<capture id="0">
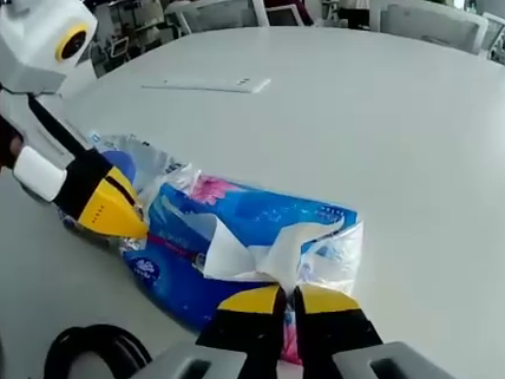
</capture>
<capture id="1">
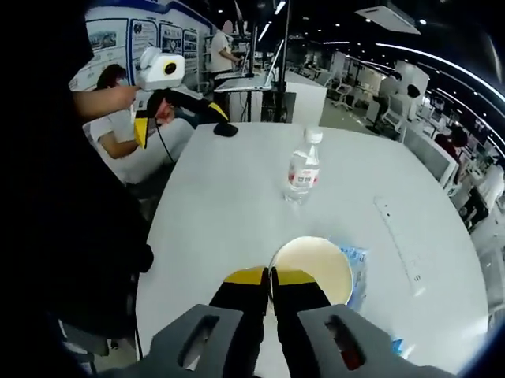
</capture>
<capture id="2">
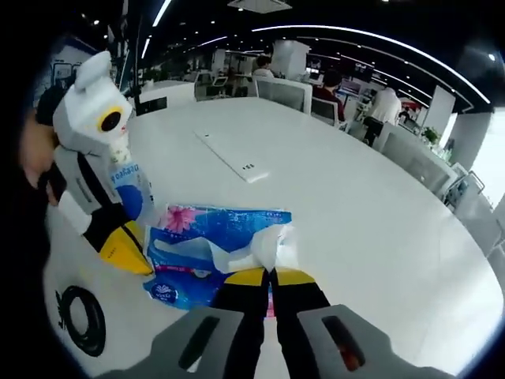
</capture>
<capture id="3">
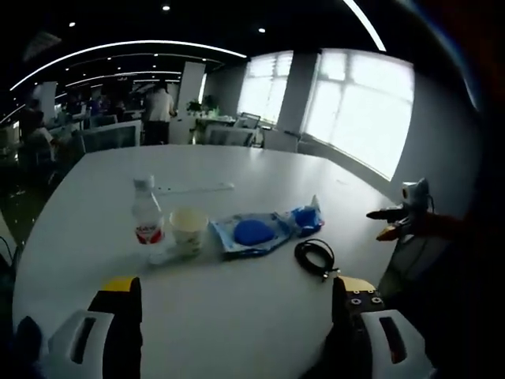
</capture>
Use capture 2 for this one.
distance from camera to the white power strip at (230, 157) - 0.388 metres.
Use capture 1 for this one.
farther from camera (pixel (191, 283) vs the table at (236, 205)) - The table at (236, 205).
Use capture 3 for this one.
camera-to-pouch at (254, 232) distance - 0.401 metres.
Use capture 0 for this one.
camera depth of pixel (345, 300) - 0.089 metres.
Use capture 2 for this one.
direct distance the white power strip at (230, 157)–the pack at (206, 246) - 0.282 metres.
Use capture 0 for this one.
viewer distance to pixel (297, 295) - 0.105 metres.
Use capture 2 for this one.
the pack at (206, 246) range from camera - 0.142 metres.
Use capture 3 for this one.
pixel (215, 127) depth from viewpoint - 1.080 metres.
